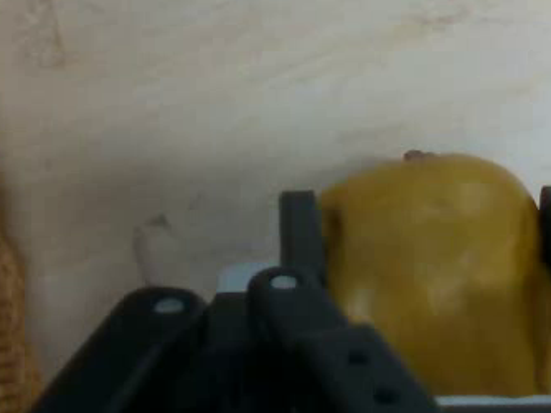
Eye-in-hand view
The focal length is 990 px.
Q: What's the camera's distance to the fruit near x=442, y=265? [mm]
A: Roughly 182 mm.
Q: The spot at pixel x=192, y=218 closer than 400 mm to the lens? (yes/no)
A: Yes.
Q: Camera-to-spot at pixel x=235, y=235 range? [mm]
A: Close to 248 mm.
Q: How much further away from here is the spot at pixel x=376, y=255 than the spot at pixel x=159, y=337? [mm]
A: The spot at pixel x=376, y=255 is farther by 51 mm.
Q: How far is the spot at pixel x=324, y=374 away from the fruit near x=442, y=265? [mm]
A: 72 mm or so.
Q: Depth-wise, the spot at pixel x=312, y=286 or the spot at pixel x=546, y=403: which comes first?
A: The spot at pixel x=546, y=403 is closer to the camera.
Q: depth from camera for the spot at pixel x=324, y=374
[mm]
A: Its depth is about 115 mm.
